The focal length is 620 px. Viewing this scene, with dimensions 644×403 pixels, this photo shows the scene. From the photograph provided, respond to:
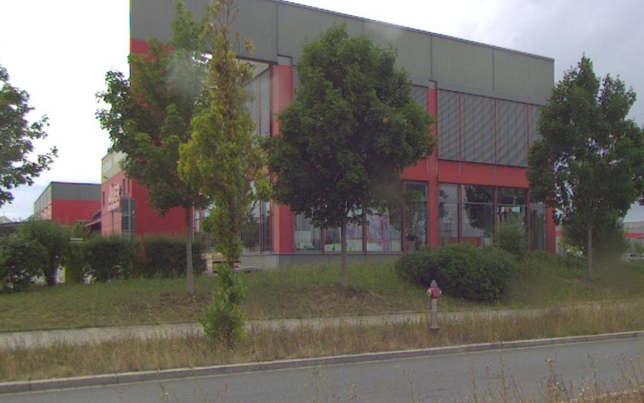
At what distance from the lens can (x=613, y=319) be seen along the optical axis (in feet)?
46.2

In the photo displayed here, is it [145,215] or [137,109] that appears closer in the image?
[137,109]

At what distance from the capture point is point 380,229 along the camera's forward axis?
29754 millimetres

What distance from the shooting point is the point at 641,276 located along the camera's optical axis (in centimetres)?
2695

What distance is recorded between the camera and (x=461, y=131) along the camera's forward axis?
105 ft

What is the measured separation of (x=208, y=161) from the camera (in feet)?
32.4

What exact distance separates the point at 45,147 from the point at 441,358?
36.7 feet

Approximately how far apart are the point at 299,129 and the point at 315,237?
11.9 m

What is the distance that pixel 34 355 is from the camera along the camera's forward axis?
979 cm

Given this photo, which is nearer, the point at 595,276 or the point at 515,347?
the point at 515,347

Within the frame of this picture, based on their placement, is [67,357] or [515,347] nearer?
[67,357]

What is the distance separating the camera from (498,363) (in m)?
9.04

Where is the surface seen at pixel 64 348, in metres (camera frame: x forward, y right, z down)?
(8.88, -3.76, 2.06)

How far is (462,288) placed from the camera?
20713 mm

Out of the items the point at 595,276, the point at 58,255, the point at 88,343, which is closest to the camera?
the point at 88,343

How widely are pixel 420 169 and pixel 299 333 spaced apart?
20930mm

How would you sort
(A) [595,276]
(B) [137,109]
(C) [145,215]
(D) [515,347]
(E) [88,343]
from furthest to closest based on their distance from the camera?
(A) [595,276]
(C) [145,215]
(B) [137,109]
(D) [515,347]
(E) [88,343]

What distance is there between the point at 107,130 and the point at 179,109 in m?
2.34

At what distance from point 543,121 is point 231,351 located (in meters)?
20.5

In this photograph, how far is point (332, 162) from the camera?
721 inches

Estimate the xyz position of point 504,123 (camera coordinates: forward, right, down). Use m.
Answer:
(33.51, 9.87, -4.02)

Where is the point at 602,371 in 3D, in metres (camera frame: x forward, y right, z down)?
(8.12, 3.77, 2.20)

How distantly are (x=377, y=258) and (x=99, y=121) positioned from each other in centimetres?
1246
